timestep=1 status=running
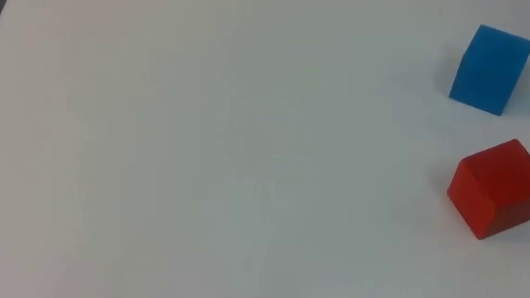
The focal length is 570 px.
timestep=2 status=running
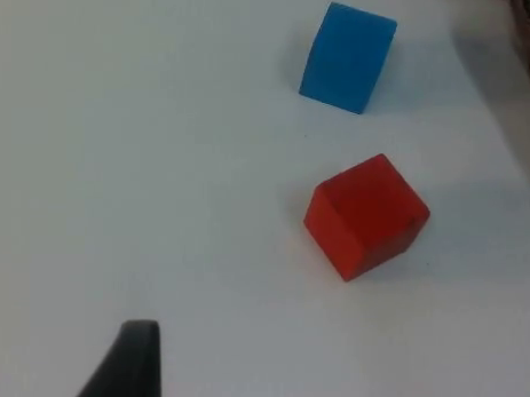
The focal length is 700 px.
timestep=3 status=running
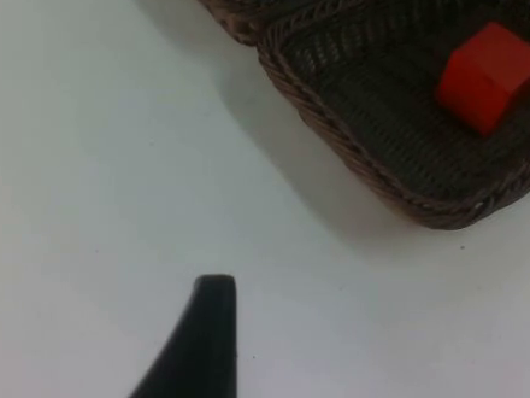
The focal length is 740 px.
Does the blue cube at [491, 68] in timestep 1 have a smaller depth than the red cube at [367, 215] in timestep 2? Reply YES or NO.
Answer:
NO
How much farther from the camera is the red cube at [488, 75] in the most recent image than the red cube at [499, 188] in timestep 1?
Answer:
9 cm
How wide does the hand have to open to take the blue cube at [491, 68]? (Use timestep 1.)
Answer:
5 cm
